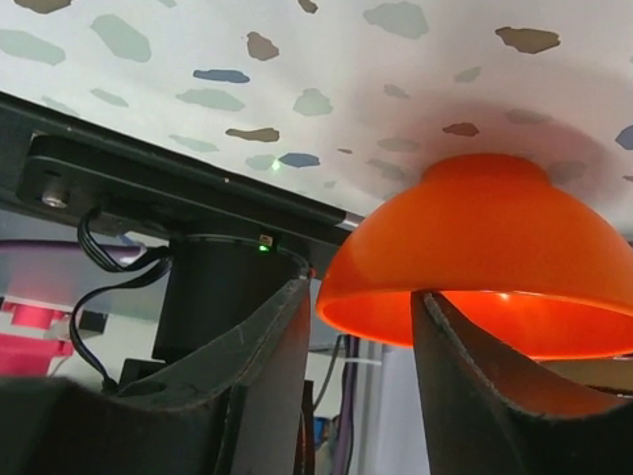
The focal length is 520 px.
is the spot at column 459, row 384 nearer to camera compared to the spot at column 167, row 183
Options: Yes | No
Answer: Yes
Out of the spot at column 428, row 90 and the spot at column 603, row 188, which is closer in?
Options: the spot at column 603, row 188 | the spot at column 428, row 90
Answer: the spot at column 428, row 90
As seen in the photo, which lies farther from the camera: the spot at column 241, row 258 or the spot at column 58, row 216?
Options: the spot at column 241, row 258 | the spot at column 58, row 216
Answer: the spot at column 58, row 216
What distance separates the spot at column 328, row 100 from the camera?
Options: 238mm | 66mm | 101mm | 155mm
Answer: 155mm
